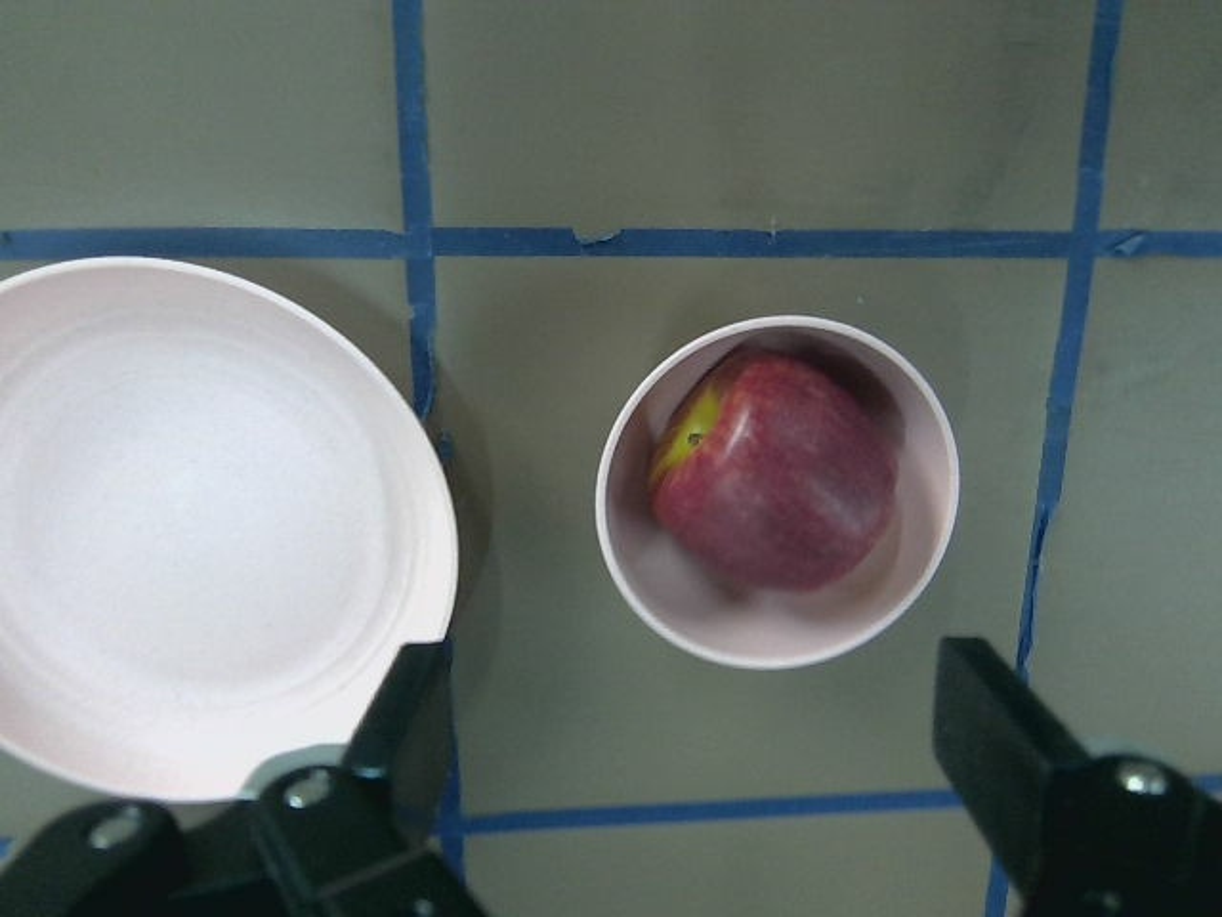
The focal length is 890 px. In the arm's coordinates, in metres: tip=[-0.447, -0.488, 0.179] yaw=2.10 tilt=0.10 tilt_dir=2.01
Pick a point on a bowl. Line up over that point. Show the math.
Bowl: at (745, 629)
Where the gripper would land: (626, 481)
Gap right in the image ≈ 0.041 m
Gap up in the image ≈ -0.056 m
Image right, in the arm's axes = (cos(yaw), sin(yaw)) = (cos(2.10), sin(2.10)) = (-0.505, 0.863)
Image up, in the arm's axes = (-sin(yaw), cos(yaw)) = (-0.863, -0.505)
Move = gap right * image right + gap up * image up = 0.041 * (-0.505, 0.863) + (-0.056) * (-0.863, -0.505) = (0.028, 0.064) m
Target = tip + move = (-0.447, -0.488) + (0.028, 0.064) = (-0.419, -0.424) m
Length of the move = sqrt(0.028^2 + 0.064^2) = 0.070 m
Lined up before moving (within 0.02 m)? 0.070 >= 0.02, so no
